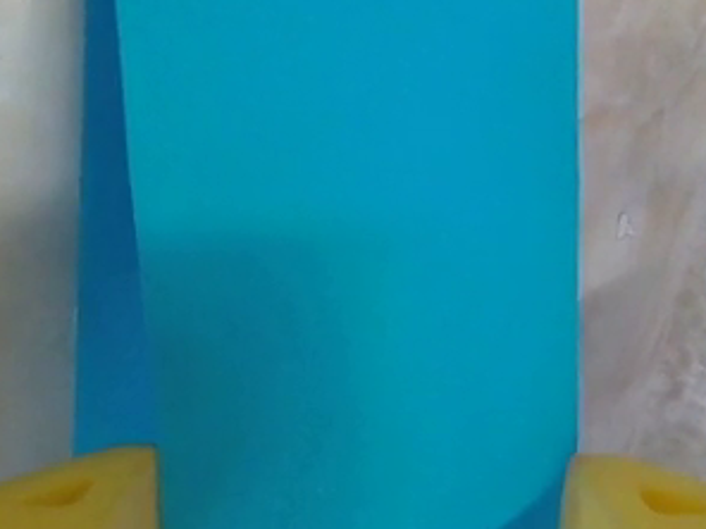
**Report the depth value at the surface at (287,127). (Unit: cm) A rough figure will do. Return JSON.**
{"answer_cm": 10}

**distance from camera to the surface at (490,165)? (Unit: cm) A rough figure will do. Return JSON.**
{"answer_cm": 13}

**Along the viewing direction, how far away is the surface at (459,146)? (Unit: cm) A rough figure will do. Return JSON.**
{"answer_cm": 12}

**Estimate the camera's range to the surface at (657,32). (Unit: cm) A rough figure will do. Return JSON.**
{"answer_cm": 21}

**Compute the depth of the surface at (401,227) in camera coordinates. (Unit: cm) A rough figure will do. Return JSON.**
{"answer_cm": 12}

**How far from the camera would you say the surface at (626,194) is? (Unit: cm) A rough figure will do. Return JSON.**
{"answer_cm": 23}

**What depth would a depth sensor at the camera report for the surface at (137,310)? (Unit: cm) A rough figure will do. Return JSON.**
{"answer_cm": 9}

